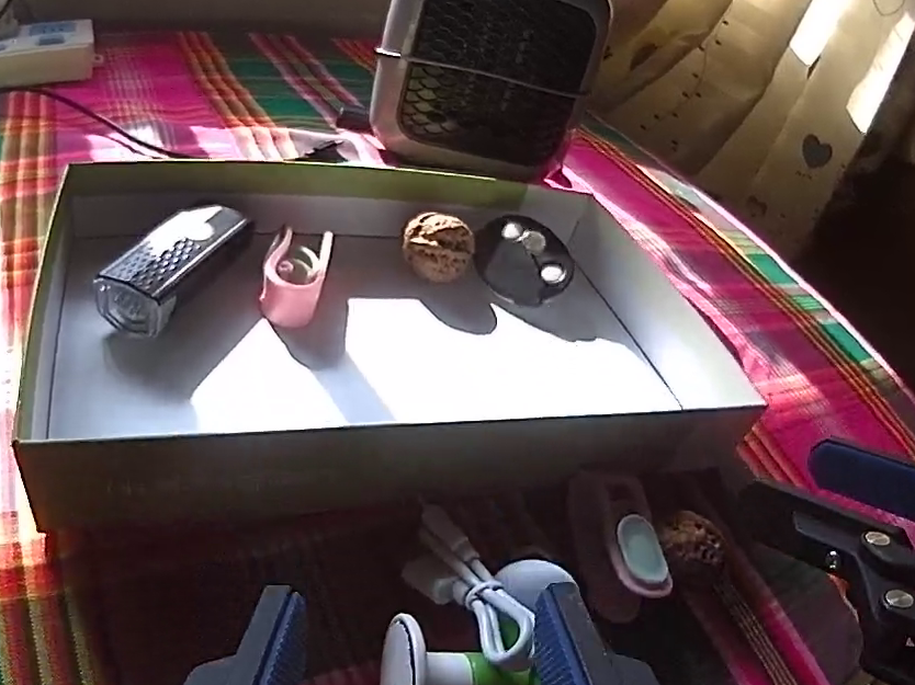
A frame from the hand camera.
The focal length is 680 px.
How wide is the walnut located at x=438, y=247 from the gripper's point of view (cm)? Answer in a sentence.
A gripper closing on the walnut located at x=438, y=247 needs an opening of about 3.0 cm.
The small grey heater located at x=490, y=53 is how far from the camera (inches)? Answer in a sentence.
The small grey heater located at x=490, y=53 lies at roughly 12.3 in from the camera.
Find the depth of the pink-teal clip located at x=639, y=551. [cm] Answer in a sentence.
The estimated depth of the pink-teal clip located at x=639, y=551 from the camera is 18.1 cm.
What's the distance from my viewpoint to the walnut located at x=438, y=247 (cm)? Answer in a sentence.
In this image, the depth of the walnut located at x=438, y=247 is roughly 26.0 cm.
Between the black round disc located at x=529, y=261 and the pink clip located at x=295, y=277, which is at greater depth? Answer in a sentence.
Of the black round disc located at x=529, y=261 and the pink clip located at x=295, y=277, the more distant from the viewpoint is the black round disc.
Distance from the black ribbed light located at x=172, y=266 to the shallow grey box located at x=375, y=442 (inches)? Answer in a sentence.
The vector from the shallow grey box located at x=375, y=442 to the black ribbed light located at x=172, y=266 has a length of 3.9 in.
